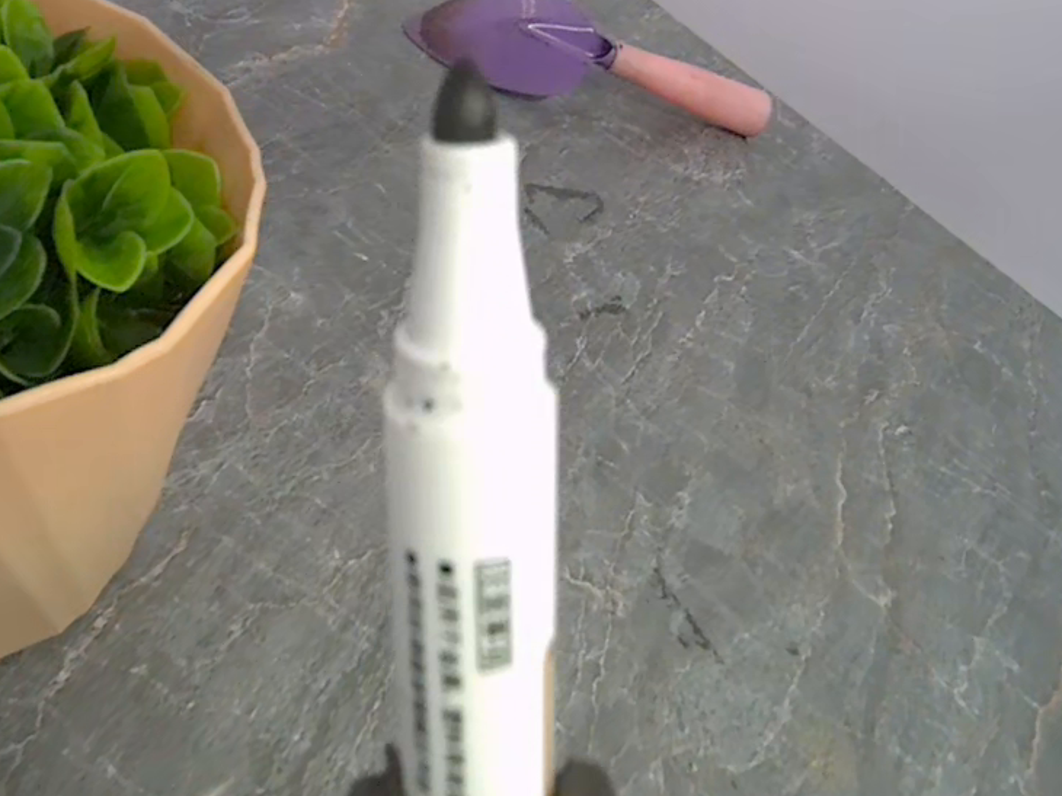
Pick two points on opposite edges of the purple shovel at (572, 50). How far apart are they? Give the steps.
Real span: about 18.6 cm
Edge pixels: (410, 22), (736, 80)
Span in the image = sqrt((736 - 410)^2 + (80 - 22)^2) = 331 px
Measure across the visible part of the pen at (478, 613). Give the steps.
Real span: about 1.2 cm
Edge pixels: (393, 613), (553, 613)
Span in the image = 553 - 393 = 160 px
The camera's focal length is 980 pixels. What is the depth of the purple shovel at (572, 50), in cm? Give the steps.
Depth = focal length * real span / span in the image = 980 * 18.6 / 331 = 55.1 cm
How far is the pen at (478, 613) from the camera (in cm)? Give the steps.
Depth = focal length * real span / span in the image = 980 * 1.2 / 160 = 7.3 cm
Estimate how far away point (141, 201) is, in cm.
22.0
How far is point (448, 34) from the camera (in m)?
0.526
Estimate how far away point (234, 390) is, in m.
0.337
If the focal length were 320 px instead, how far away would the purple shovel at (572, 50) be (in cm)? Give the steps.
Depth = focal length * real span / span in the image = 320 * 18.6 / 331 = 18.0 cm
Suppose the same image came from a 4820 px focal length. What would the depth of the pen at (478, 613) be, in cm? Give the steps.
Depth = focal length * real span / span in the image = 4820 * 1.2 / 160 = 36.1 cm
